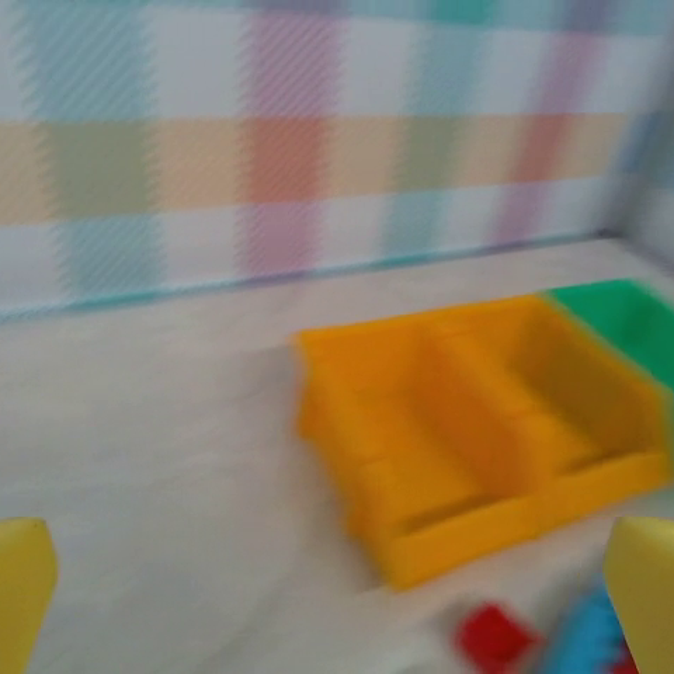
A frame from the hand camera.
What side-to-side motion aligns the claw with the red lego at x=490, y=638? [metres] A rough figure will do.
0.09 to the right
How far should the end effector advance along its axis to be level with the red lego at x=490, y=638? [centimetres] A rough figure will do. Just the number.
13
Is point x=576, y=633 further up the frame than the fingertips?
no
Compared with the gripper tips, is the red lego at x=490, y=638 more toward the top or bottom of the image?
bottom
